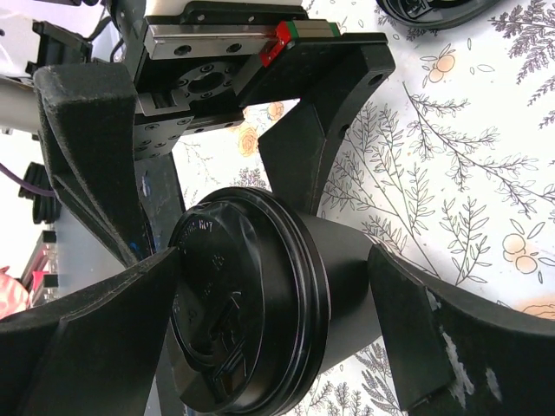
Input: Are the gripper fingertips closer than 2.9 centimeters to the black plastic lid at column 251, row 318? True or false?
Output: false
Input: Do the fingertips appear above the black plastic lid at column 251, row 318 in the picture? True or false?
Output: true
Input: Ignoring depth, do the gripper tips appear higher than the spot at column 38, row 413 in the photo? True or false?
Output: true
